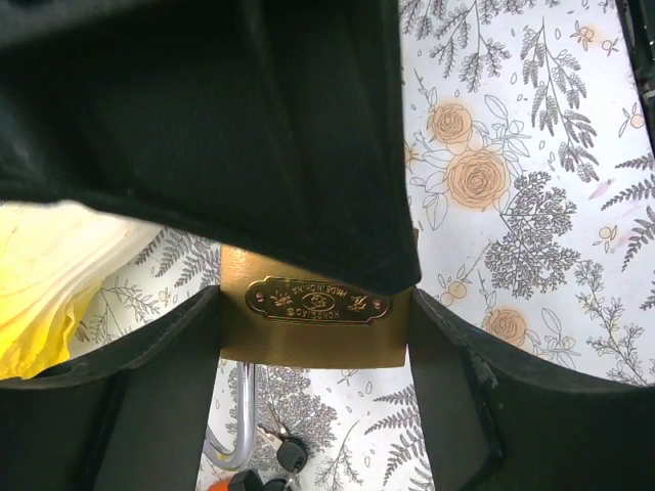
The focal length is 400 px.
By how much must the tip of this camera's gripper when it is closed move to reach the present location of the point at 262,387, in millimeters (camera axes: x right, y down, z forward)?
(-43, 90, 164)

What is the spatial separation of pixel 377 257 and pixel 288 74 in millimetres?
47

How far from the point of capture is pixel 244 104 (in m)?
0.067

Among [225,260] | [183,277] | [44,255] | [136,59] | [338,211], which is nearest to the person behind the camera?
[136,59]

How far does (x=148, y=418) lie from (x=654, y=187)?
0.315 m

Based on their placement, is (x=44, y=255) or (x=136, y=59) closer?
(x=136, y=59)

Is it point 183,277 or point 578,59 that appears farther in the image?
point 183,277

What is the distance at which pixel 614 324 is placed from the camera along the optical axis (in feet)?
0.879

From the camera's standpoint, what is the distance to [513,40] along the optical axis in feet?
0.854

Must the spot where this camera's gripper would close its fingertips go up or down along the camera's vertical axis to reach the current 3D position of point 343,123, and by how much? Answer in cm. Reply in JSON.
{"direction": "up", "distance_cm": 4.2}

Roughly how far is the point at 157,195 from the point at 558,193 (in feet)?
0.894

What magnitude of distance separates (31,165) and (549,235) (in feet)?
0.948

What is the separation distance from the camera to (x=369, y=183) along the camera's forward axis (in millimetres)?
86

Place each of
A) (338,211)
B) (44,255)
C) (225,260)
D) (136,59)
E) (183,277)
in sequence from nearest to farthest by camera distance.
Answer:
(136,59) < (338,211) < (225,260) < (44,255) < (183,277)

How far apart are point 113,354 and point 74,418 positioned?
3.0 cm

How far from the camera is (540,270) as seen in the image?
0.272 metres

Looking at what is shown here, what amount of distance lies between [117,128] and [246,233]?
0.029 meters

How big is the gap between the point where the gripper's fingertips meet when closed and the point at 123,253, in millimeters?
177

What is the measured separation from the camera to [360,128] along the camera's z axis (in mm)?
78

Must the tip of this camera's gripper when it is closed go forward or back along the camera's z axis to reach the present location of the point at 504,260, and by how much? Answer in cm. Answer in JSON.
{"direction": "forward", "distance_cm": 12.6}

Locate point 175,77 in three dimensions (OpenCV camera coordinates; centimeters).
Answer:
(-2.2, -2.7, 6.1)

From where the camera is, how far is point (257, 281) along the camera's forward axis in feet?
0.437

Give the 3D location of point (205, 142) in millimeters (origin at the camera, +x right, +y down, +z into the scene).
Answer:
(-20, -18, 68)

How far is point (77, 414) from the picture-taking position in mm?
56

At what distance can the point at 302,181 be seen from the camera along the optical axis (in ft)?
0.259

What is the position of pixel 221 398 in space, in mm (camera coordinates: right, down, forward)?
(-78, 120, 320)
